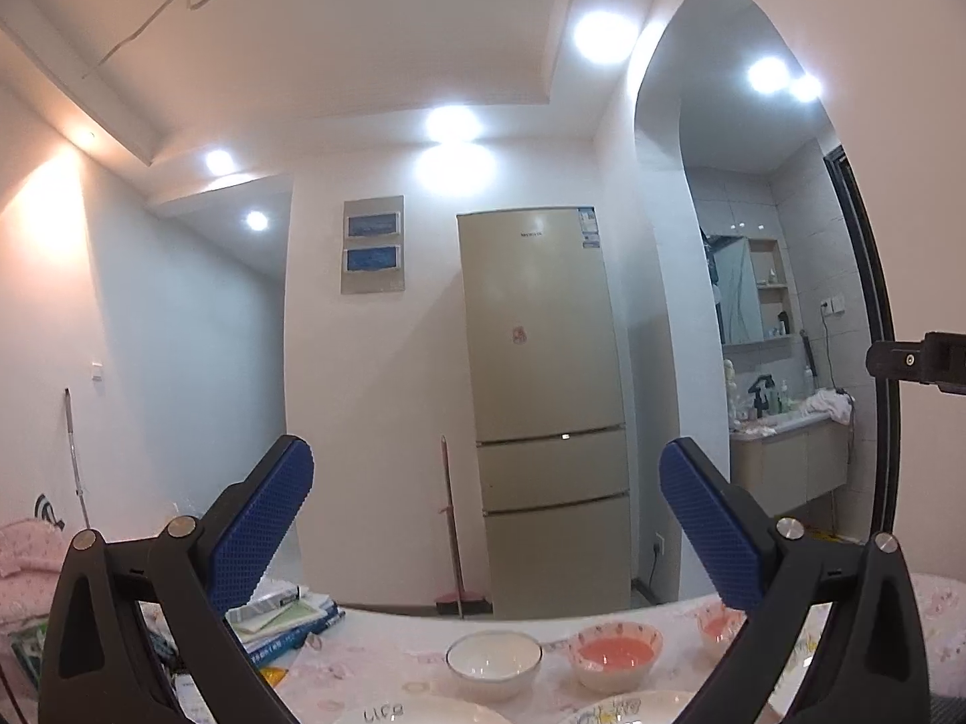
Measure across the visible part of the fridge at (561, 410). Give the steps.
Actual size ≈ 51.1 cm
Edge pixels: (475, 418), (622, 405)
Size in the image = √((622 - 475)² + (418 - 405)²) = 148 px
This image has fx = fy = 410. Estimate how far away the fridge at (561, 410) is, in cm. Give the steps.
Distance = focal length × actual size / size in the image = 410 × 51.1 / 148 = 141.6 cm
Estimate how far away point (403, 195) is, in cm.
204.5
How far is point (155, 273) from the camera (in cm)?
219.0
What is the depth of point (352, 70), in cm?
165.5
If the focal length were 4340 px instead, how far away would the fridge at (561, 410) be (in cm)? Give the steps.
Distance = focal length × actual size / size in the image = 4340 × 51.1 / 148 = 1498.5 cm
